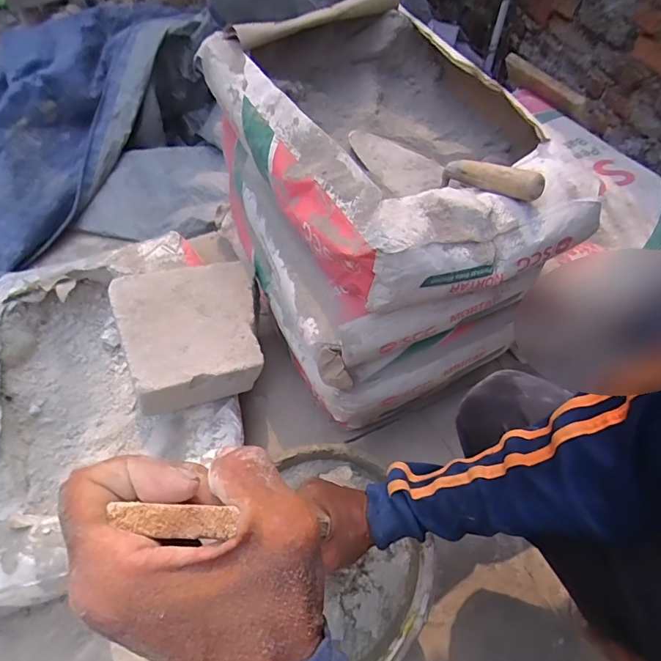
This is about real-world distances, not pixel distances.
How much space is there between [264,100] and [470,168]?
0.304 metres

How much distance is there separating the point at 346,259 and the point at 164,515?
0.409 metres

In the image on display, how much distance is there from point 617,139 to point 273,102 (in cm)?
110.1

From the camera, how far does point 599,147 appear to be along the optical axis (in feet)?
2.967

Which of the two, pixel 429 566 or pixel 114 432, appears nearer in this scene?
pixel 429 566

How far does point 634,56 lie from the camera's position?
3.806ft

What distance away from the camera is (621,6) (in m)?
1.208

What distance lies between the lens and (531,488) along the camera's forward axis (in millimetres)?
370

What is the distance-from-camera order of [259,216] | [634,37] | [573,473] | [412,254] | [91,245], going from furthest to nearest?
[91,245]
[634,37]
[259,216]
[412,254]
[573,473]

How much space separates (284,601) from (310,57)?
33.23 inches

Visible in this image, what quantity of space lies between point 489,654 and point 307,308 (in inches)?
22.22

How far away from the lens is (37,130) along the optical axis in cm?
137.1

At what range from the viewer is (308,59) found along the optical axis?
0.794 m

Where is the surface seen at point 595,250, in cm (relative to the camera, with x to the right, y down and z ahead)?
(44.9, -13.4, 74.9)

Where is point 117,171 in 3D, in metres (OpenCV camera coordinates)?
(-0.674, -0.502, 1.525)

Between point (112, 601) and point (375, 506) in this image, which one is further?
point (375, 506)

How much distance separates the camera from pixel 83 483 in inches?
6.68

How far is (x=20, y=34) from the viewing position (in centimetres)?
148.8

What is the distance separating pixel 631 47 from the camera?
1160mm

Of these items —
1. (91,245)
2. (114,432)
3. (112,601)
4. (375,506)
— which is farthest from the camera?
(91,245)

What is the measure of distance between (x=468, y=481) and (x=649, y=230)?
2.109 feet

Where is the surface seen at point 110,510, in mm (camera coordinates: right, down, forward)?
(-81, 66, 168)
